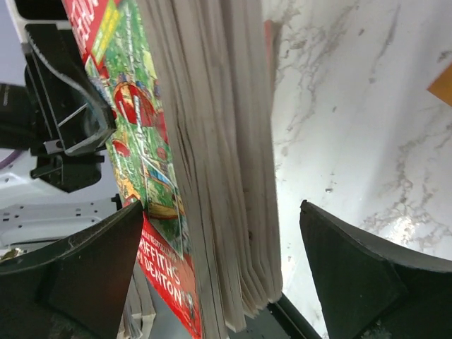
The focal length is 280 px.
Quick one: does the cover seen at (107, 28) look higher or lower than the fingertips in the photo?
Higher
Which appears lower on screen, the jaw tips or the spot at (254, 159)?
The jaw tips
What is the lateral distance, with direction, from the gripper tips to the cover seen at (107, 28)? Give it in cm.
Left by 4.8 cm
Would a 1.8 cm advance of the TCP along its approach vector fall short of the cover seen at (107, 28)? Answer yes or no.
Yes
